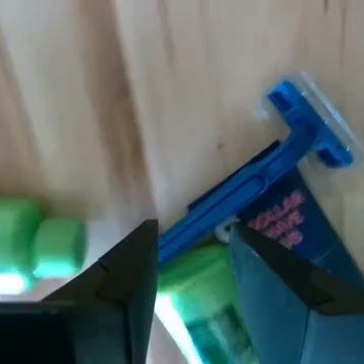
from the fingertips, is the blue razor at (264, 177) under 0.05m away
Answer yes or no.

Yes.

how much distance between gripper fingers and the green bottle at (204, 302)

That's about 4cm.

